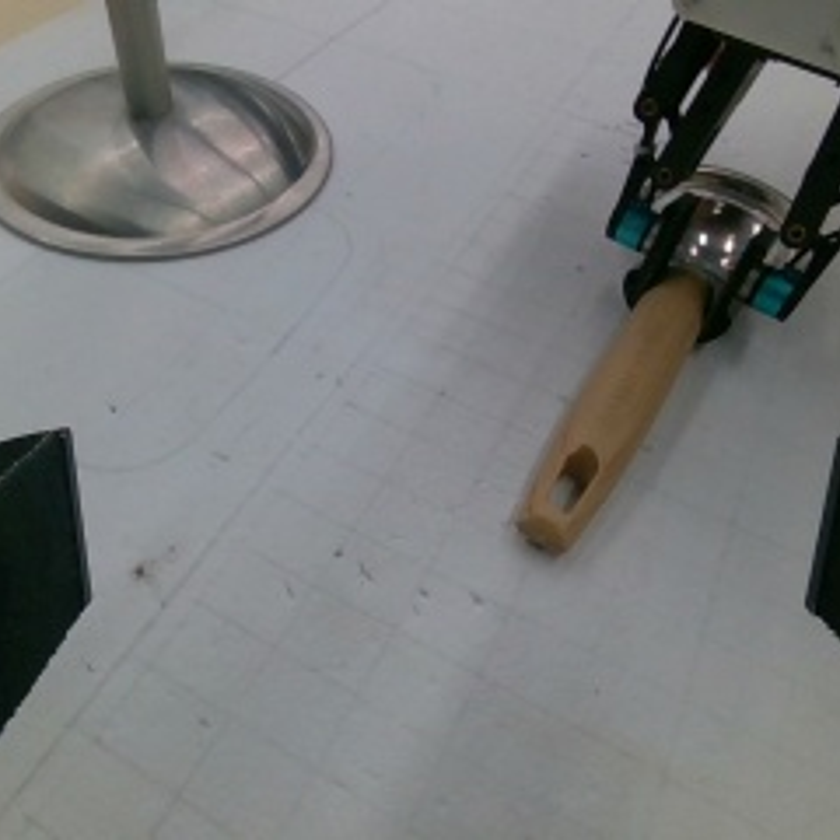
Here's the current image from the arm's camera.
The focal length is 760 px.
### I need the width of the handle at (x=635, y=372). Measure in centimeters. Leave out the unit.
2.2

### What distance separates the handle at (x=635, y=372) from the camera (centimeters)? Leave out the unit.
23.7

